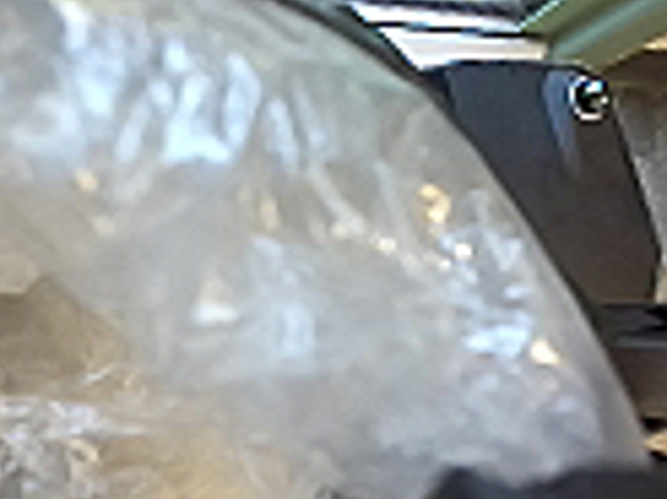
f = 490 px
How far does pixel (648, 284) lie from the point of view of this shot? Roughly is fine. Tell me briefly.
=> About 59 cm.
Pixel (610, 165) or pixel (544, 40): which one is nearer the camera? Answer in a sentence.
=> It looks like pixel (610, 165) is nearer.
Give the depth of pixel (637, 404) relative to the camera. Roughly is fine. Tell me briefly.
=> Approximately 22 cm.
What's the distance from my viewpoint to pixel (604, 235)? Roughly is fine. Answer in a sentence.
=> It's about 59 cm away.
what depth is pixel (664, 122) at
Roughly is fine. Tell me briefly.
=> Around 107 cm.
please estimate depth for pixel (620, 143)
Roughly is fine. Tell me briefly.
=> Looks like 61 cm.
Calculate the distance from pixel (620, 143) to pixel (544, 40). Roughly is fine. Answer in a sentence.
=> It's about 40 cm.
